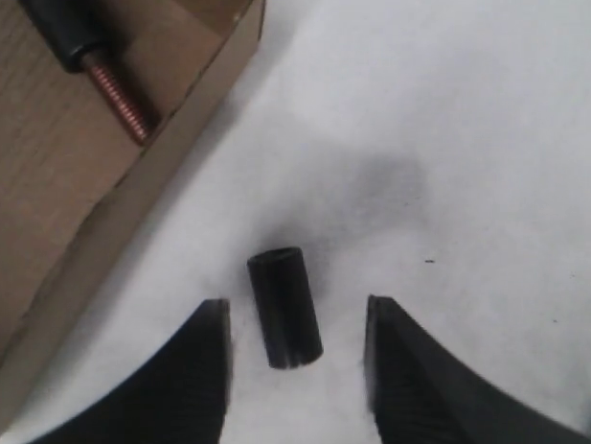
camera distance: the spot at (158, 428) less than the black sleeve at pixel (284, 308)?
yes

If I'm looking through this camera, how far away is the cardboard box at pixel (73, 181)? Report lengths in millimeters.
148 millimeters or so.

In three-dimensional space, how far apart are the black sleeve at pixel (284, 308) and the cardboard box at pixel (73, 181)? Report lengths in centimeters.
My estimate is 7.6 centimeters.

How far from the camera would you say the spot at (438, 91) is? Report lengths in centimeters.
Approximately 16.2 centimeters.

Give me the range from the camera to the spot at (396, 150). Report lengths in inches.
Roughly 6.3 inches from the viewpoint.

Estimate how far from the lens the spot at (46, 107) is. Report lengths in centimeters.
14.5 centimeters, roughly.

